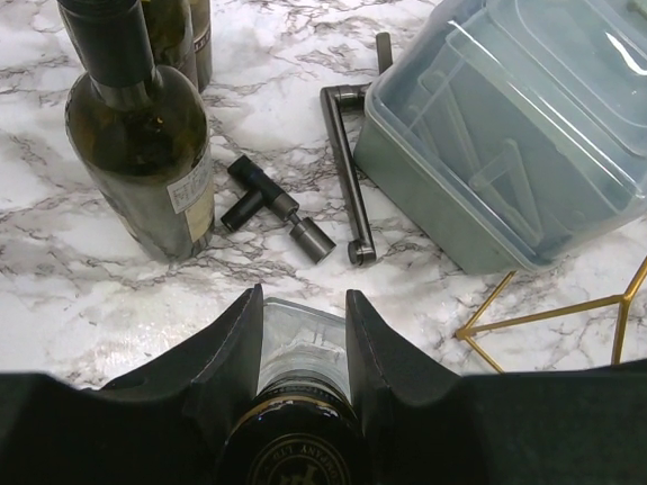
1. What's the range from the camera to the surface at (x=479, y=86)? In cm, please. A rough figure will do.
29 cm or so.
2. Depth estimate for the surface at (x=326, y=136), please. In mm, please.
476 mm from the camera.
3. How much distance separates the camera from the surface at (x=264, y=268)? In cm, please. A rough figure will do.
Roughly 42 cm.
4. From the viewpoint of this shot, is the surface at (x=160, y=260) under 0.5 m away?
yes
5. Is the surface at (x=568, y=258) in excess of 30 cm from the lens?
yes
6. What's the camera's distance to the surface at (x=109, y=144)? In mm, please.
About 220 mm from the camera.
